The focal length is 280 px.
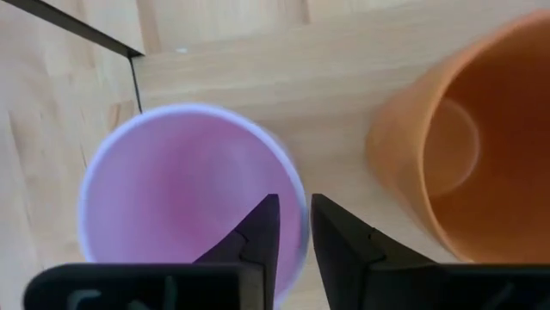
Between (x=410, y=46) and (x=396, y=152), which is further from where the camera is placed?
(x=410, y=46)

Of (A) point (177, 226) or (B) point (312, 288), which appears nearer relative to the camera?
(A) point (177, 226)

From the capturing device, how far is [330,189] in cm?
18.5

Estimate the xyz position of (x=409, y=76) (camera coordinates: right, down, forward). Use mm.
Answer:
(85, -50, 177)

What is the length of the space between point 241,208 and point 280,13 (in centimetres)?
16.3

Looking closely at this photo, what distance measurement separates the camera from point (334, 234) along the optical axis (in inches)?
2.98

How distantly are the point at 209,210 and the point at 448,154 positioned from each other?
15.3 cm

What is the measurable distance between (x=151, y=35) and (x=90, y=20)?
60mm

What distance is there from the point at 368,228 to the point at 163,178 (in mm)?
104

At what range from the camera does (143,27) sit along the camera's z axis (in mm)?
241

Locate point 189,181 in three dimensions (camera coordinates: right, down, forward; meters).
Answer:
(-0.048, 0.015, 0.156)

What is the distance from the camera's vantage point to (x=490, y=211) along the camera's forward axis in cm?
13.8

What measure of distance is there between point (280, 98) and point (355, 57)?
0.180ft

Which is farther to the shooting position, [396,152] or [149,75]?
[149,75]

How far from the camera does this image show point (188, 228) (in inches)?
5.89

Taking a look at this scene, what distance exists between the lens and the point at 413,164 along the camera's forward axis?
93mm

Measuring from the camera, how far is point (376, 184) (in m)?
0.18

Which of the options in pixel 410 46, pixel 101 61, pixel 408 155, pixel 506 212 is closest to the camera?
pixel 408 155

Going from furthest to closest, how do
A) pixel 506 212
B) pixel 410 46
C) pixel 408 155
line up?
pixel 410 46 → pixel 506 212 → pixel 408 155

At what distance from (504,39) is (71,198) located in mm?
323

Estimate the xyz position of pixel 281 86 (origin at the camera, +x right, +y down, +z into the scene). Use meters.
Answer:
(0.004, -0.045, 0.184)

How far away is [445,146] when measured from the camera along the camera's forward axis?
176mm

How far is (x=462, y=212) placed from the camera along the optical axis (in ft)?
0.49
